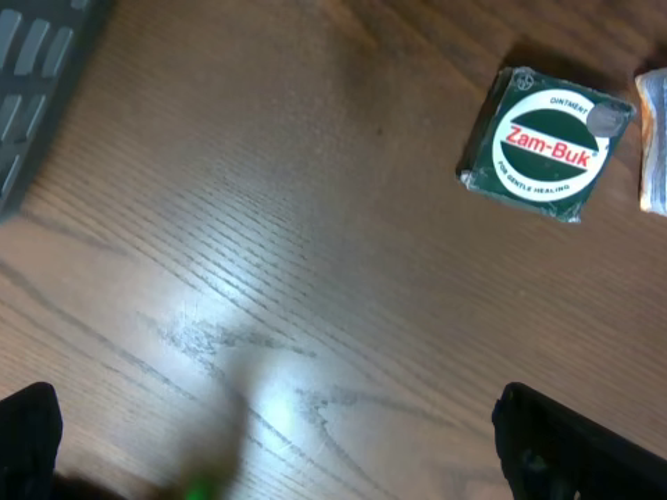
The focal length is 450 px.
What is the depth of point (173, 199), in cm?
29.0
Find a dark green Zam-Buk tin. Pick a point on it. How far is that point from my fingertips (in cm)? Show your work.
Where the fingertips would meet: at (268, 410), depth ≈ 9.5 cm
Dark green Zam-Buk tin: at (552, 125), depth ≈ 22.6 cm
Ahead = object depth - fingertip depth = 22.6 - 9.5 = 13.1 cm
Right of the fingertips ≈ 14.2 cm
Down from the fingertips ≈ -9.7 cm
Total distance = √(ahead² + right² + down²) = √(13.1² + 14.2² + (-9.7)²) = 21.6 cm
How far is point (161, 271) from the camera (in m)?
0.304
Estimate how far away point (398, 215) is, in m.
0.273
